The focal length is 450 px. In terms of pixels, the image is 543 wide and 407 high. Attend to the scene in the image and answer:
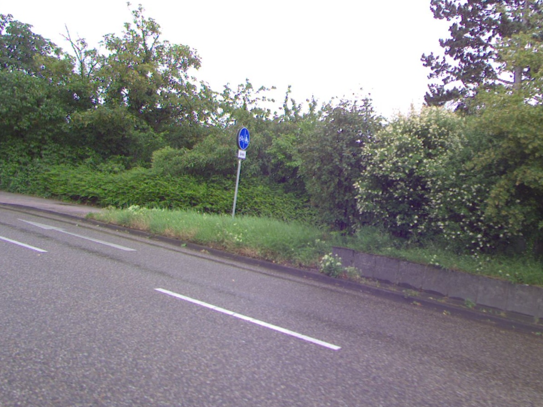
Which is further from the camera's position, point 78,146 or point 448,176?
point 78,146

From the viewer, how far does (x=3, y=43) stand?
22.7 metres

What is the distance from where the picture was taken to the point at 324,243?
9.70 metres

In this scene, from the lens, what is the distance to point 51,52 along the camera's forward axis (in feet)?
72.6

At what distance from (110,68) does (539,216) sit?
2206 centimetres

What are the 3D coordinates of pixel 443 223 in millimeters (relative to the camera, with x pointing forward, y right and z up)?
(8413, 3328, -385)

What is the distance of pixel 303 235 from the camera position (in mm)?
10622

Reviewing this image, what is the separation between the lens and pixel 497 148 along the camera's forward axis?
24.9 feet

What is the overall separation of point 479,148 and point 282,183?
11.2 m

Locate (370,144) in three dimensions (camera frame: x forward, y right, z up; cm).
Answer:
(946, 211, 122)

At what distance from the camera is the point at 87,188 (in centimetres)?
1963

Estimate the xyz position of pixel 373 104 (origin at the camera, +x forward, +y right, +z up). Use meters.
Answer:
(10.63, 2.46, 2.30)

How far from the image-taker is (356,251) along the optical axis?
9.08m

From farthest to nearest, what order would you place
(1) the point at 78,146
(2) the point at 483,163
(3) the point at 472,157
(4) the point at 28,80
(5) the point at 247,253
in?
(1) the point at 78,146
(4) the point at 28,80
(5) the point at 247,253
(3) the point at 472,157
(2) the point at 483,163

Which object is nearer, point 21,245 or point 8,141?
point 21,245

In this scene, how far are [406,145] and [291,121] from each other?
12195 mm

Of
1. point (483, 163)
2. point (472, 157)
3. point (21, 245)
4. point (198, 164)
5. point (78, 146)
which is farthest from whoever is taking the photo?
point (78, 146)

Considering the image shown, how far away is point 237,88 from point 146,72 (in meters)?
4.04

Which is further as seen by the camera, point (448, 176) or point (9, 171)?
point (9, 171)

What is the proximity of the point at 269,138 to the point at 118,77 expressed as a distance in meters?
7.30

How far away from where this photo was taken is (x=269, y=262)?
985 cm

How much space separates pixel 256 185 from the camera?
18.4 meters

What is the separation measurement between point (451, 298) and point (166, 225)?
756cm
